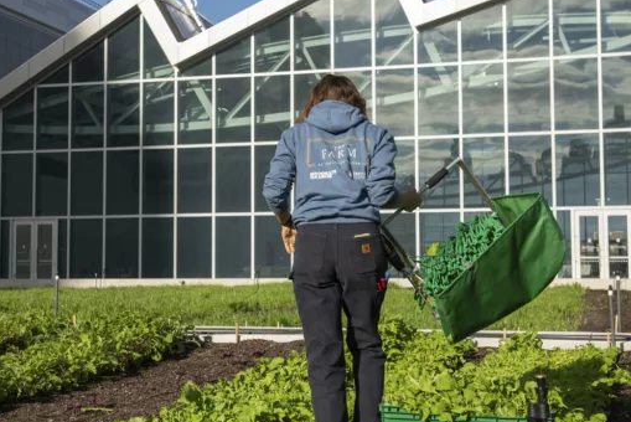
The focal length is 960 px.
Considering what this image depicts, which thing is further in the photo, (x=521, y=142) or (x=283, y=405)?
(x=521, y=142)

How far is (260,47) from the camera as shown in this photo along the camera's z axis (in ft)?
91.8

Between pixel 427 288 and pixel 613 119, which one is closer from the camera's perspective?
pixel 427 288

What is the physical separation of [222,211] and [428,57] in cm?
737

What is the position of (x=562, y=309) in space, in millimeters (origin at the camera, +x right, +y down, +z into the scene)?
(4001, 1597, 15647)

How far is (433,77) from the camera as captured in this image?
87.7 ft

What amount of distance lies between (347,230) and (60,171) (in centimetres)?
2579

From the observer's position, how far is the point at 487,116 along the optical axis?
2639 cm

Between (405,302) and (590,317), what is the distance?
3.45 m

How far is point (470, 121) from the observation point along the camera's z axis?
2652 centimetres

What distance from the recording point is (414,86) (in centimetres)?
2683

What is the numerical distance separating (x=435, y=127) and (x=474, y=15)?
3.28 metres

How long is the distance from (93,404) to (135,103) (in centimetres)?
2246

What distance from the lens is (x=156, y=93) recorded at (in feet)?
94.3

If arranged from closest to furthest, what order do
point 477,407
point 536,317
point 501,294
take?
point 477,407 < point 501,294 < point 536,317

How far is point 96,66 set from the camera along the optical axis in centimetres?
2919

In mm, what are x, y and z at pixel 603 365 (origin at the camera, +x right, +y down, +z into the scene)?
(2182, 1170, 7334)

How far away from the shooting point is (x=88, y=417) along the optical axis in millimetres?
6638

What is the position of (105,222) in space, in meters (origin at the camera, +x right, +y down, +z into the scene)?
(-6.32, 0.35, 28.74)

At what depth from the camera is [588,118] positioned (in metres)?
25.8

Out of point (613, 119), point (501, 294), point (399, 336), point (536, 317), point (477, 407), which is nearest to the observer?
point (477, 407)

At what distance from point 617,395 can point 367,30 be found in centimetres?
2113

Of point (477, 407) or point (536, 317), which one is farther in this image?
point (536, 317)
